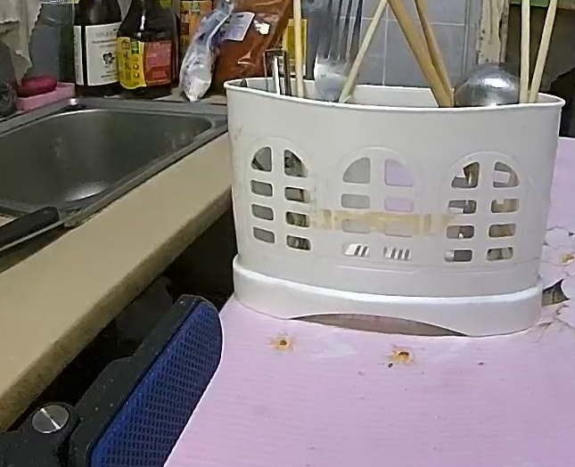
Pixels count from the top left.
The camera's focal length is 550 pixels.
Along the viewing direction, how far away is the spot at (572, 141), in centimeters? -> 57.0 centimeters
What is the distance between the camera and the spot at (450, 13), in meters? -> 0.837 meters
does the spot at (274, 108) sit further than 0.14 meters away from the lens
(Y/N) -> Y
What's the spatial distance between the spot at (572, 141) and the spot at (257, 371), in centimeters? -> 48.8 centimeters
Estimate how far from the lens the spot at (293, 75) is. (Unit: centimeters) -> 32.2 centimeters
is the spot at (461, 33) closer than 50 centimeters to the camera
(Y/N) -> N
